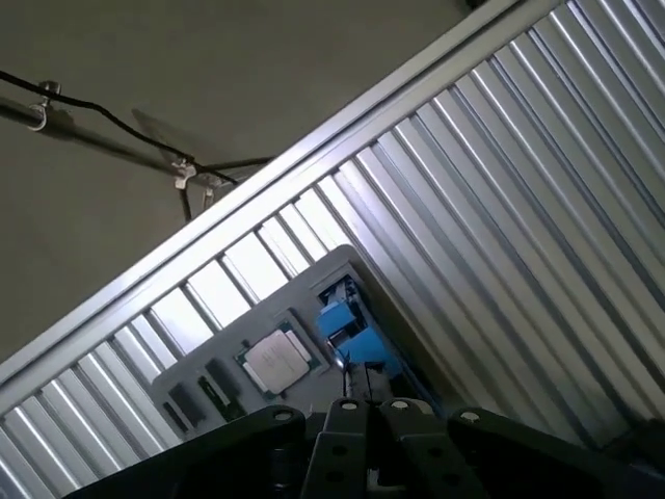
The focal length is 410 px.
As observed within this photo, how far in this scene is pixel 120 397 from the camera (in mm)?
344

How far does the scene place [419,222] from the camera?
346 millimetres

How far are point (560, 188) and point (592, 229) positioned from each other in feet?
0.143

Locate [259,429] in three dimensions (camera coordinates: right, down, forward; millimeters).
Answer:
(-18, 44, 104)

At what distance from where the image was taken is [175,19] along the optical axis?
114.4 centimetres

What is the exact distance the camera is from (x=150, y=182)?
111.5cm

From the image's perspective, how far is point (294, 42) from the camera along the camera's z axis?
44.36 inches

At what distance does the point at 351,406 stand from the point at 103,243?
1180mm

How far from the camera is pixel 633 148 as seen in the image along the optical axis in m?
0.343

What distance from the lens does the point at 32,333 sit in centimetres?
112.6

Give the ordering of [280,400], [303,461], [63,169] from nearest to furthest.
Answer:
[303,461] < [280,400] < [63,169]

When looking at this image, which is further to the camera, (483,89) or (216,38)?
(216,38)

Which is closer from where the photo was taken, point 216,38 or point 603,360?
point 603,360

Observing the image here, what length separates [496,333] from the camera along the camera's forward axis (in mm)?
345

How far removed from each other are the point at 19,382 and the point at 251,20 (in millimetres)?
1098

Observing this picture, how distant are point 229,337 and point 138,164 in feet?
3.135

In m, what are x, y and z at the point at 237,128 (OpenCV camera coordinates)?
(-0.258, -0.345, 1.118)

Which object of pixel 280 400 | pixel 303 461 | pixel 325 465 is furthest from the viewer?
pixel 280 400

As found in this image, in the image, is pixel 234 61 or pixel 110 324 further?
pixel 234 61

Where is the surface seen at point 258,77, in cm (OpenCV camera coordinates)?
(-20.3, -48.8, 112.4)

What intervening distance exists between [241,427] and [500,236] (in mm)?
297

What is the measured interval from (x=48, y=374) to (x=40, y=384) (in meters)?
0.011

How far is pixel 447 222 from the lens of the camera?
346mm
